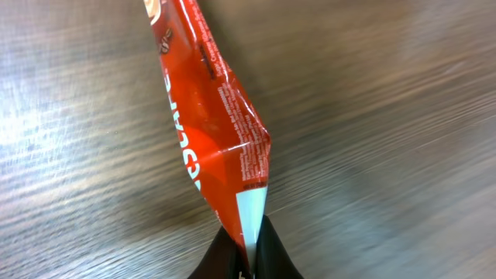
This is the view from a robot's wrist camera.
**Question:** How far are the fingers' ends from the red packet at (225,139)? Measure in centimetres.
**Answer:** About 3.9 centimetres.

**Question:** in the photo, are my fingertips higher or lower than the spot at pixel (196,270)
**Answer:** Higher.

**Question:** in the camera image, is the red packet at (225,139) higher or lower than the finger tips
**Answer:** Higher.

